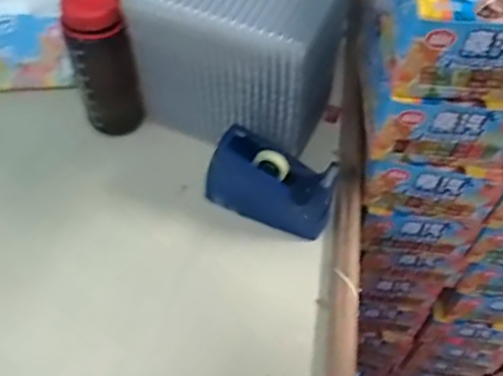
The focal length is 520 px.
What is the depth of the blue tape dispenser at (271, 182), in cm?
56.1
